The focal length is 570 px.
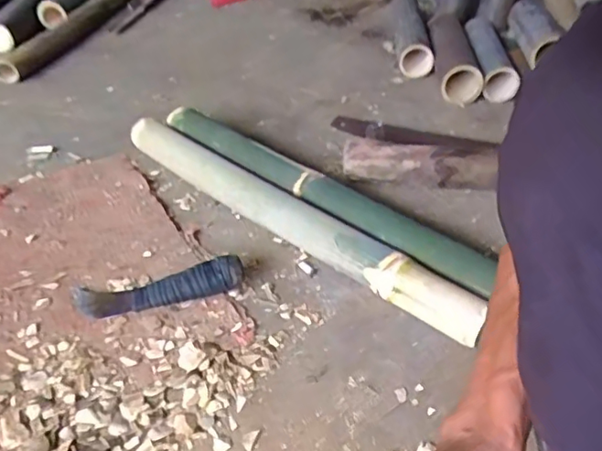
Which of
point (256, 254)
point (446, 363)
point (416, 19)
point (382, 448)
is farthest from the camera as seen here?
point (416, 19)

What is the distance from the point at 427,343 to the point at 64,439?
0.394 metres

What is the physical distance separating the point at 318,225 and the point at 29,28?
47.96 inches

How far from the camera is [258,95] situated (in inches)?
45.06

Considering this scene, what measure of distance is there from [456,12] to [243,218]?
0.697 metres

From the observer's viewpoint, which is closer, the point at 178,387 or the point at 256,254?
the point at 178,387

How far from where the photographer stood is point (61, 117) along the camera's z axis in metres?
1.079

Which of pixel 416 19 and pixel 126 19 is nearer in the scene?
pixel 416 19

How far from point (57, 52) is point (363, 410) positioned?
3.814 ft

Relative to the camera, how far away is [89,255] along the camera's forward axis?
75.6 centimetres

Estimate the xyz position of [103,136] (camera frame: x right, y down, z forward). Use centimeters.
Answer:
(-35.3, -15.9, 103.2)

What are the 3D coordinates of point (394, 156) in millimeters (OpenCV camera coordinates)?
(138, -100, 835)

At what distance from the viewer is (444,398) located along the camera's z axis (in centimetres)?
58.9

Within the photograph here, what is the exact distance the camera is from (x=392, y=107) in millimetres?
1055

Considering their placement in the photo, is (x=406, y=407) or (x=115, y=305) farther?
(x=115, y=305)

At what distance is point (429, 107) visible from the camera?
1.049 m

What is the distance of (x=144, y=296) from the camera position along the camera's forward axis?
675 millimetres

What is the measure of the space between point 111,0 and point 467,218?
1075 mm

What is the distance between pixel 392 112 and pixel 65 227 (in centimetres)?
59.3

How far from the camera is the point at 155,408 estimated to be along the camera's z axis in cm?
57.6

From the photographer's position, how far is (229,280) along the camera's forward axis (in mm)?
683

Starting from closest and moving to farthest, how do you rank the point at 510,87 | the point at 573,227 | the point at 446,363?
1. the point at 573,227
2. the point at 446,363
3. the point at 510,87

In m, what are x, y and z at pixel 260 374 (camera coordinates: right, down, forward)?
(-0.044, 0.163, 0.615)
